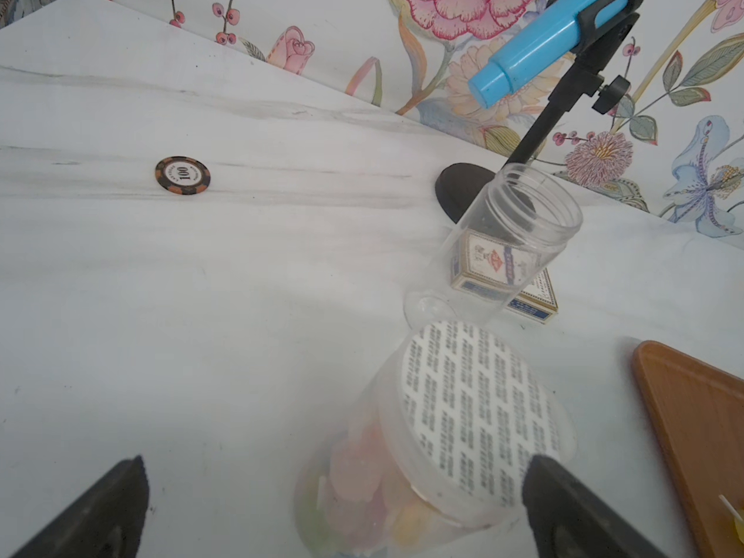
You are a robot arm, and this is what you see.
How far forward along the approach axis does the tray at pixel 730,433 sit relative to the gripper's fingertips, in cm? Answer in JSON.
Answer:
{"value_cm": 16.4}
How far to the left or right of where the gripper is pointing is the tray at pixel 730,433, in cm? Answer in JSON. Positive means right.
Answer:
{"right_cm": 32.1}
